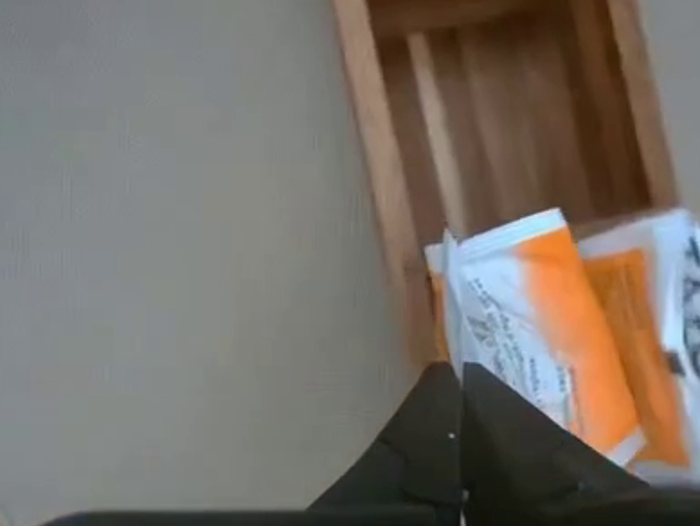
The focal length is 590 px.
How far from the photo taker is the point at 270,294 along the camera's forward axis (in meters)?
0.198

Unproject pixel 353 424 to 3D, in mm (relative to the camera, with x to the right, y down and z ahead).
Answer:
(2, 54, 194)

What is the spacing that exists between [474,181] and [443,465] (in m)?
0.136

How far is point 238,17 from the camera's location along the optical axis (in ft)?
0.668

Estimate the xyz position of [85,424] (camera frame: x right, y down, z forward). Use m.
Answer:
(-0.087, 0.054, 0.198)

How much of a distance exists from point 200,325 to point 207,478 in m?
0.051

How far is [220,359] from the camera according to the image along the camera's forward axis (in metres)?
0.198

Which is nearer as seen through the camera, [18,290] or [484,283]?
[484,283]

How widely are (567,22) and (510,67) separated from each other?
22 mm

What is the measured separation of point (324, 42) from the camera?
0.202m

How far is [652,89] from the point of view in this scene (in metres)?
0.148

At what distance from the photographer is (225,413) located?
0.196 metres

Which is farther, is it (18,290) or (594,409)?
(18,290)

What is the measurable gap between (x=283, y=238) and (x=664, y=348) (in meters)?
0.122

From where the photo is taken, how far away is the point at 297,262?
0.198 meters

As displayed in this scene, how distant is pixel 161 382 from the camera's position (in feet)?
0.650

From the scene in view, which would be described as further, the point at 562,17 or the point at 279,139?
the point at 279,139
